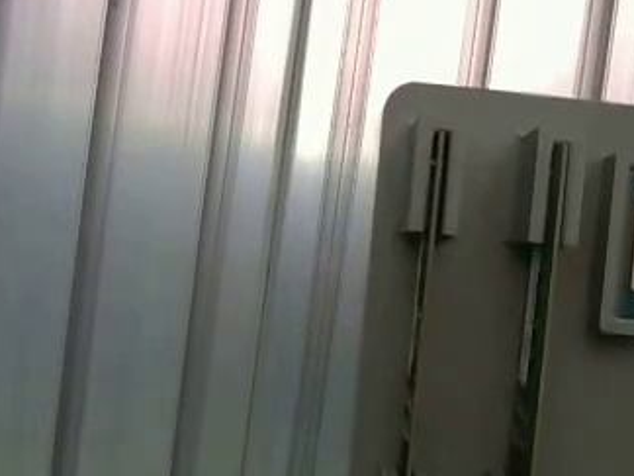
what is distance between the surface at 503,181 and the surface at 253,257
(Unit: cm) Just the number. 8.6
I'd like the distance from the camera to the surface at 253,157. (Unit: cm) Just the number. 26.0
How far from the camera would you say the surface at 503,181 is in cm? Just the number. 25.0
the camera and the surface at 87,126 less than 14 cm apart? no
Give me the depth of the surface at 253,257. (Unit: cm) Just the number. 25.8
